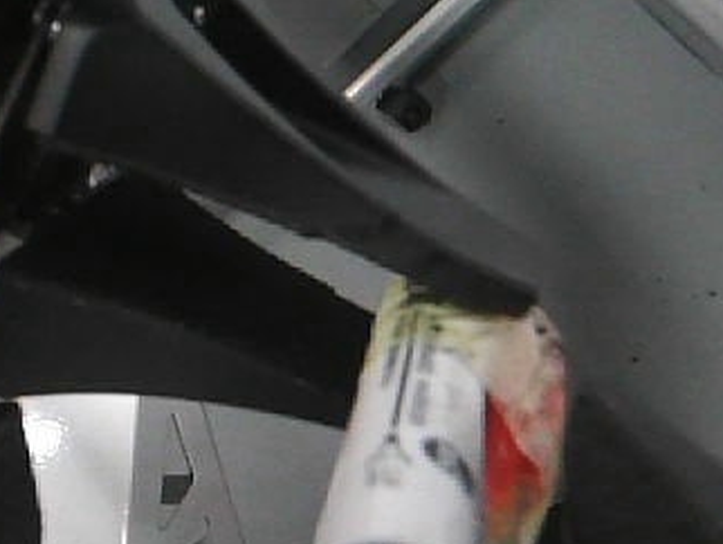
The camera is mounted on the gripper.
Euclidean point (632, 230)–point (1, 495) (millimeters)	1186
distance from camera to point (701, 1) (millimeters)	290
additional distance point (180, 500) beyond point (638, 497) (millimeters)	470
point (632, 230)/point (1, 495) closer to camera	point (1, 495)
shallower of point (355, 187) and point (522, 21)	point (355, 187)
